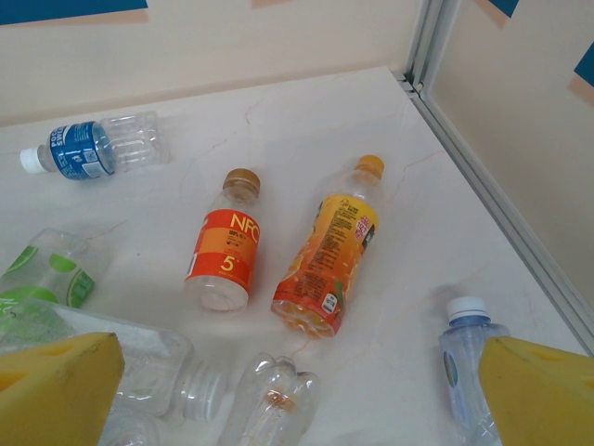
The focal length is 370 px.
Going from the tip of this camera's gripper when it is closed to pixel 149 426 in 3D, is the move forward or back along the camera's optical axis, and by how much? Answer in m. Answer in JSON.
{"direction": "forward", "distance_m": 0.149}

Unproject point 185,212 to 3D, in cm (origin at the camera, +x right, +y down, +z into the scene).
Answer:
(-12.7, -1.2, 42.2)

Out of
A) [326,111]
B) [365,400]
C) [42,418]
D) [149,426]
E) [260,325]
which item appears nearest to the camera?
[42,418]

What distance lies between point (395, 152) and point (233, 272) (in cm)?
28.1

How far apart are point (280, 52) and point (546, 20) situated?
328 millimetres

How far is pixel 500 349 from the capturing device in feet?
0.281

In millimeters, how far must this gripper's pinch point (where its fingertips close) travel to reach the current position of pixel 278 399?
197

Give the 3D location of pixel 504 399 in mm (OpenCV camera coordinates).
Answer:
(49, 41, 84)

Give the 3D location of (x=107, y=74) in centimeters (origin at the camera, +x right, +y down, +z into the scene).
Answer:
(-26.0, -20.4, 49.9)

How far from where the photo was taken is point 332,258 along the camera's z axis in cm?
31.8

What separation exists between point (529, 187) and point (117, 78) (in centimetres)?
56.5

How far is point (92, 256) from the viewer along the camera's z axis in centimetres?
36.1

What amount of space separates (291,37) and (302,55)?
0.107 ft

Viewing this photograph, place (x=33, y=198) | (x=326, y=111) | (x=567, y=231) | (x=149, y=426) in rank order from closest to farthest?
(x=149, y=426) → (x=567, y=231) → (x=33, y=198) → (x=326, y=111)

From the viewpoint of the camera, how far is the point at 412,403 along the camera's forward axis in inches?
11.97

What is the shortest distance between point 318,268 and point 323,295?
0.025 m

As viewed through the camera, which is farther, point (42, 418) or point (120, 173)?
point (120, 173)

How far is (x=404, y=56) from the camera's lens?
1.947ft

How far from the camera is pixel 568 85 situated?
373 millimetres

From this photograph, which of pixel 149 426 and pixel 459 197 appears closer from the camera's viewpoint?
pixel 149 426

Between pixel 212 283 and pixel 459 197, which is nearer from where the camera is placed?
pixel 212 283

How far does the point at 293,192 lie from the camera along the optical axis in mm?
438

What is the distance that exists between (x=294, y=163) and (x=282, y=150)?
0.030 meters

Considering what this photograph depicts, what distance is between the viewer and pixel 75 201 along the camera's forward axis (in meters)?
0.434

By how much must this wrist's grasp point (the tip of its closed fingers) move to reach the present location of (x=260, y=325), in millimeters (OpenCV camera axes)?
(-34, 63, 250)

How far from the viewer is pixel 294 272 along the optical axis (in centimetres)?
31.3

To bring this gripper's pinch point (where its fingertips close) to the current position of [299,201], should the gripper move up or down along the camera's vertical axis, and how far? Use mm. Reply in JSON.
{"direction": "up", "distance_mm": 59}
